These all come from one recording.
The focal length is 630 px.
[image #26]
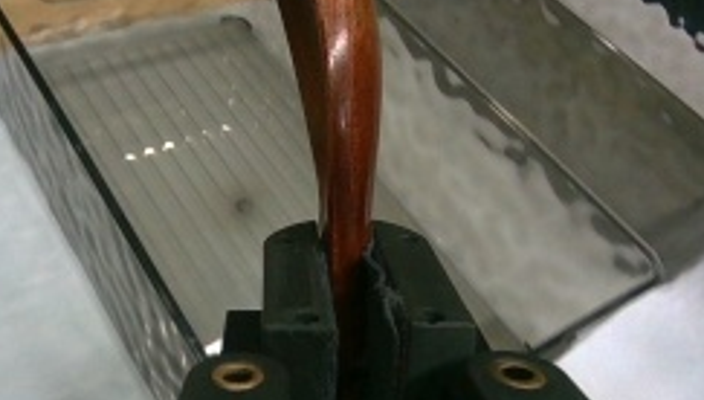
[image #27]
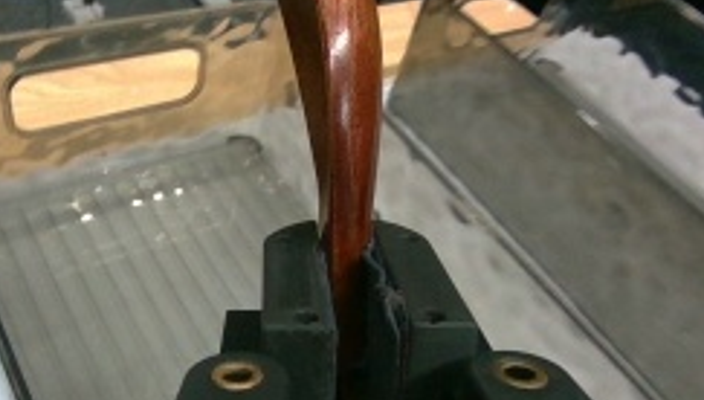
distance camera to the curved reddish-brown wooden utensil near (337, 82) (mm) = 94
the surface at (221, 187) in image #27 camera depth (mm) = 293
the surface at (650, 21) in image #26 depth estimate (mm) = 435
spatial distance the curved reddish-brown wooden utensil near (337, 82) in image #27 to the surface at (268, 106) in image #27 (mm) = 214
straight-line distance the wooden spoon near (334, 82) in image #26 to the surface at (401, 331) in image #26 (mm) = 38
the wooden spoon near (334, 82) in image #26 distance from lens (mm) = 94
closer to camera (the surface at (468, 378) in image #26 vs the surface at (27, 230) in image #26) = surface at (468, 378) in image #26
